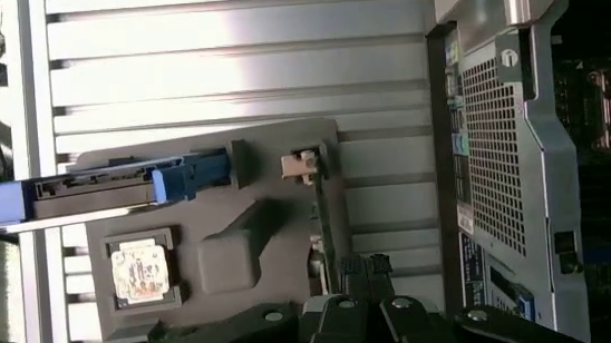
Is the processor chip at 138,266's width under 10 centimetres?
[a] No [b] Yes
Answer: b
